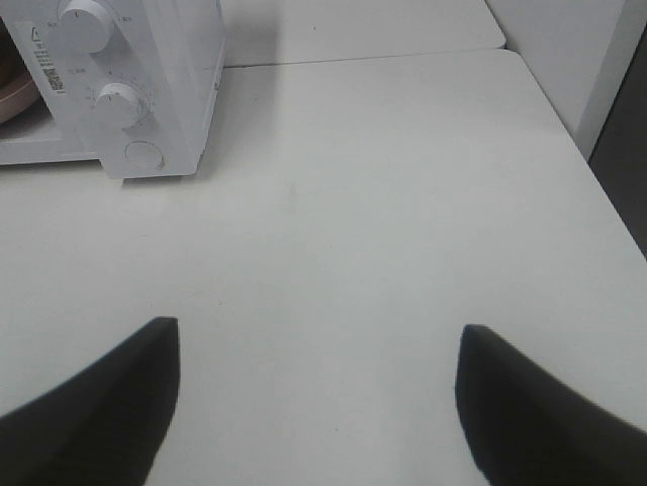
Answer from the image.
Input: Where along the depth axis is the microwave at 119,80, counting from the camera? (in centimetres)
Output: 45.0 centimeters
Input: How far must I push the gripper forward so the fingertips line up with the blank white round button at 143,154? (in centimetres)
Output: 40.3 centimeters
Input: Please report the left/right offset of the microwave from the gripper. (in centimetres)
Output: 17.2 centimeters left
